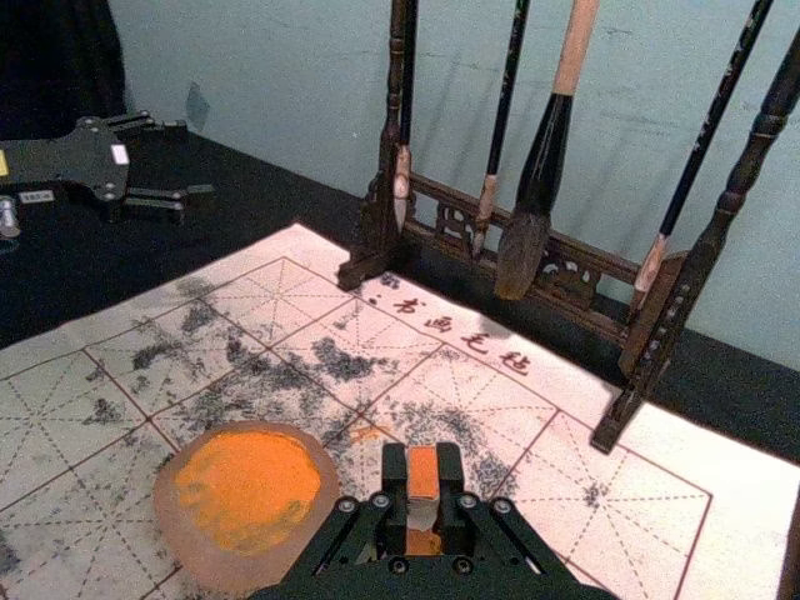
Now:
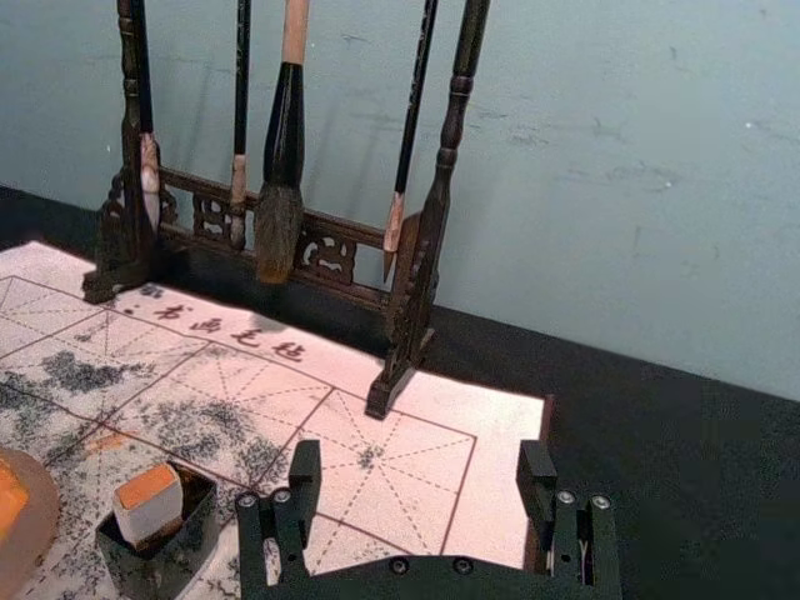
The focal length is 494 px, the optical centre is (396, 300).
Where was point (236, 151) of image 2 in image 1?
[489, 172]
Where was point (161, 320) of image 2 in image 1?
[400, 314]
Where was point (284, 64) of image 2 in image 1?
[554, 95]
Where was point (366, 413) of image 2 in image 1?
[591, 444]
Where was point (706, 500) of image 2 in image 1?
out of view
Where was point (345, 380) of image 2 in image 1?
[570, 403]
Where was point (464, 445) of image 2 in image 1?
[697, 502]
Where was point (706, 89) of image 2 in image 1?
out of view
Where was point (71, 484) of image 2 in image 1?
[343, 467]
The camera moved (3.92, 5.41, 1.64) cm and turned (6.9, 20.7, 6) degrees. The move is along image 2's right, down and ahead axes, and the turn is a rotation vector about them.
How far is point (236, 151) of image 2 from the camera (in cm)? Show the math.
Match in image 1: (489, 172)
Lens distortion: small
Without the rotation = (489, 172) rotated by (-6.9, -20.7, -6) degrees = (298, 235)
Shift in y = 235 - 151 = 84 px
Pixels from centre = 235 - 300 = -65 px
Depth = (focal length * move down - pixels from centre * move ahead) / shift = (494 * 5.41 - (-65) * 1.64) / 84 = (2672.54 - (-106.6)) / 84 = 2779.14 / 84 = 33.1 cm
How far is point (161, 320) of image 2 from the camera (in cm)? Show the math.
Match in image 1: (400, 314)
Lens distortion: small
Without the rotation = (400, 314) rotated by (-6.9, -20.7, -6) degrees = (218, 387)
Shift in y = 387 - 320 = 67 px
Pixels from centre = 387 - 300 = 87 px
Depth = (focal length * move down - pixels from centre * move ahead) / shift = (494 * 5.41 - 87 * 1.64) / 67 = (2672.54 - 142.68) / 67 = 2529.86 / 67 = 37.8 cm
